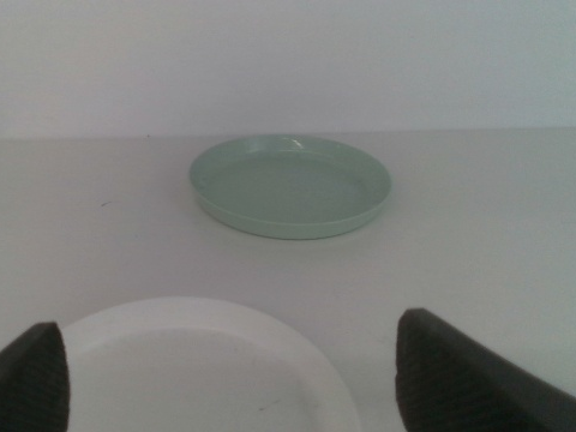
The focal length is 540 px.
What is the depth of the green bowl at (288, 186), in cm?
50.7
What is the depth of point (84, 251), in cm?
43.3
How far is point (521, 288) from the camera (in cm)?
39.3
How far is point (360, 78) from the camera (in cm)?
62.0
